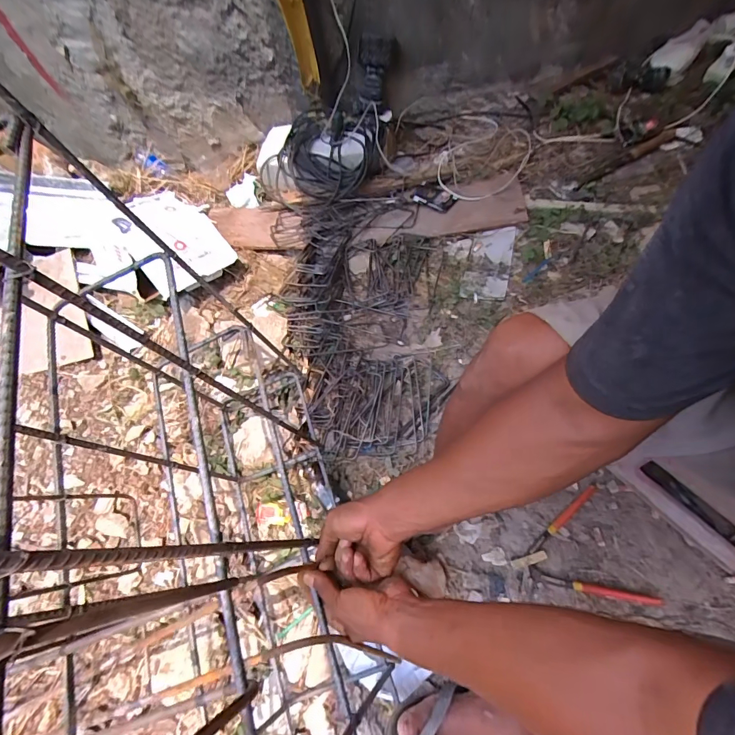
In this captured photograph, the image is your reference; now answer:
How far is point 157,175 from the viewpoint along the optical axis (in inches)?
46.59

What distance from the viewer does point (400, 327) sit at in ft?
3.139

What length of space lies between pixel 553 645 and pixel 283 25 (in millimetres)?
1310

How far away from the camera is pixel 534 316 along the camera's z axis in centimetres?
39.2

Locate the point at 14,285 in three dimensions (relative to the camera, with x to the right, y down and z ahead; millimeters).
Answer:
(-231, -54, 264)

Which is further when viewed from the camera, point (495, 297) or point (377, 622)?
point (495, 297)

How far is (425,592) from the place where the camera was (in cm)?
68.1

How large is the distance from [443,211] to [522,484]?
882 mm

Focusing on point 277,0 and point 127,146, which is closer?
point 277,0

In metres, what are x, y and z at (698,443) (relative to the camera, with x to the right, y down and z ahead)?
(0.341, 0.078, 0.415)

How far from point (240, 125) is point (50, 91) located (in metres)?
0.490

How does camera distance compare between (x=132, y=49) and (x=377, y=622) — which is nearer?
(x=377, y=622)

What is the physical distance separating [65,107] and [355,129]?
81.4cm

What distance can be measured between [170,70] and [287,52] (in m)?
0.315

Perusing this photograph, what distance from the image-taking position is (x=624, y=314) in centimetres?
27.5

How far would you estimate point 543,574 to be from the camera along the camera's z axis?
68.9 centimetres

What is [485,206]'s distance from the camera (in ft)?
3.533

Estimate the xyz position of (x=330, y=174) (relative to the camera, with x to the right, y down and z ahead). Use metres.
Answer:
(-0.102, -0.529, 1.104)

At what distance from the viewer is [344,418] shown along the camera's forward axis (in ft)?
2.900

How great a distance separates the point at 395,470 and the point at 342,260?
22.18 inches

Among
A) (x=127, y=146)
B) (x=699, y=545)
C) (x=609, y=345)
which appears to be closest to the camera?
(x=609, y=345)

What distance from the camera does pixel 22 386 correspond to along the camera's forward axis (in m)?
0.895

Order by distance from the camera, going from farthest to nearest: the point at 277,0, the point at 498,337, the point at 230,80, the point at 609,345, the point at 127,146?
the point at 127,146
the point at 230,80
the point at 277,0
the point at 498,337
the point at 609,345
